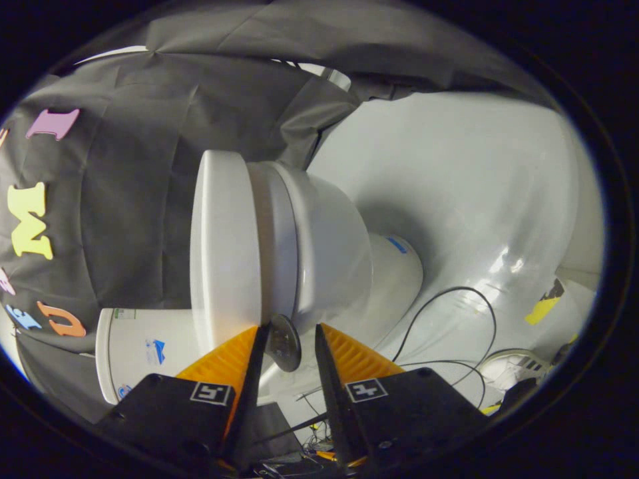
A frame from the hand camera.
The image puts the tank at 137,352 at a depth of 289 millimeters.
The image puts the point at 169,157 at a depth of 678 millimeters.
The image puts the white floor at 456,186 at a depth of 425 millimeters.
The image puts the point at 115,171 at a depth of 514 millimeters.
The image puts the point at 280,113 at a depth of 801 millimeters.
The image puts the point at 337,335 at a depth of 124 millimeters.
